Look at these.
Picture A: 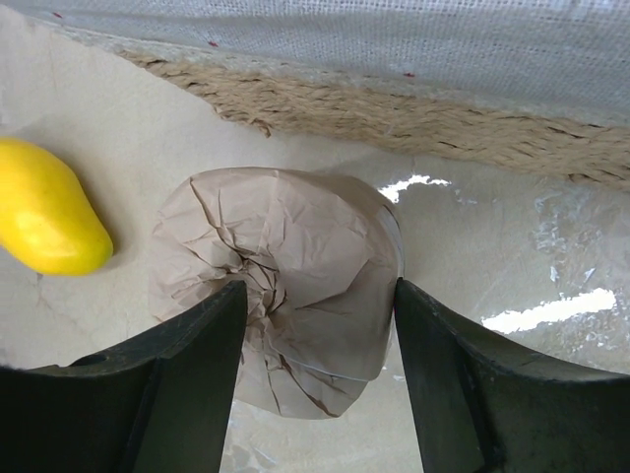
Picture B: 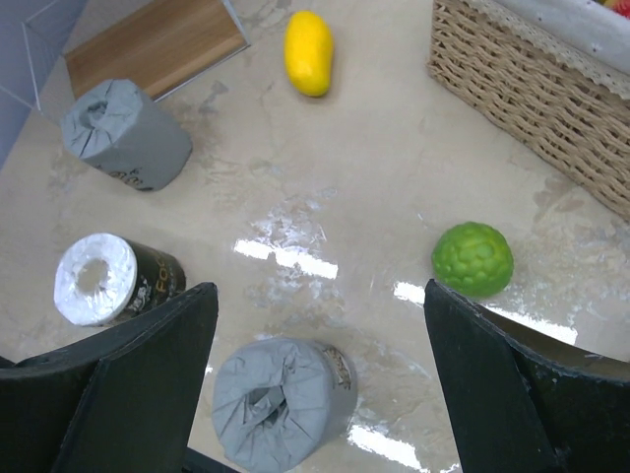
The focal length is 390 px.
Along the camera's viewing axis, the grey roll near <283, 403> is 12.7 inches out.
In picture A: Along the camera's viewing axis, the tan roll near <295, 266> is 5.4 inches out.
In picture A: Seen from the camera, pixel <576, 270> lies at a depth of 8.8 inches.
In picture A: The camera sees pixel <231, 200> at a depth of 5.6 inches.
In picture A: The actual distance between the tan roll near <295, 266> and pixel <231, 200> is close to 1.4 inches.
